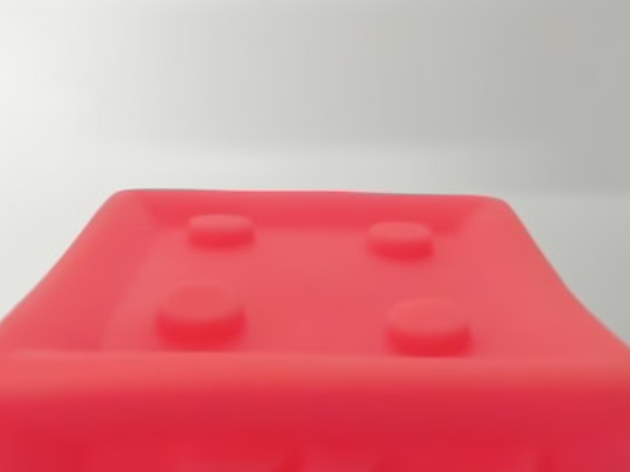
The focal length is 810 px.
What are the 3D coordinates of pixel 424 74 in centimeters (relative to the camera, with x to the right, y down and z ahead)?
(3.3, -4.8, 24.2)

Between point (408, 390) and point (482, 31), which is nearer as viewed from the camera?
point (408, 390)

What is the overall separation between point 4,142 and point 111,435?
0.667 feet

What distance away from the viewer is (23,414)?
0.066 metres

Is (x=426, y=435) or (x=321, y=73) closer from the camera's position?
(x=426, y=435)

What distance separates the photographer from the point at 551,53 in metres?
0.240

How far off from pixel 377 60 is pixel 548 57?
1.98 inches

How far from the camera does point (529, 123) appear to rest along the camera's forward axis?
0.247 metres

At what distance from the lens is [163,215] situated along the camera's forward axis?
100 millimetres

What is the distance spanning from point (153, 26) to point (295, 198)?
0.503 ft

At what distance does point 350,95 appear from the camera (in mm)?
244

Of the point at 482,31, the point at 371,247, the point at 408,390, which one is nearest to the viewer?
the point at 408,390

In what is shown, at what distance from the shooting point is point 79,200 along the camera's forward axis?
25.5cm

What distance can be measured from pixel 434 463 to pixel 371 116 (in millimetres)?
186

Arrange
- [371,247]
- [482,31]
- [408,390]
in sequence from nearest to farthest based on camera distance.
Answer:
[408,390] < [371,247] < [482,31]

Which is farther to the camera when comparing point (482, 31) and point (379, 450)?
point (482, 31)

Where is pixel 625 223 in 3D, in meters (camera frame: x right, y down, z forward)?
(0.097, -0.004, 0.257)

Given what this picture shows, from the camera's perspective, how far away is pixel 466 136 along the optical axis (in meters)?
0.248

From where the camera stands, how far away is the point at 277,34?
23.9cm

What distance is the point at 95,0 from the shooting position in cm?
23.6

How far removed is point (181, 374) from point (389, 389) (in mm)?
17

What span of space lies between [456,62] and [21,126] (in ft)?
0.435

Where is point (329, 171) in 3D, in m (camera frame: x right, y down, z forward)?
(0.004, -0.020, 0.252)
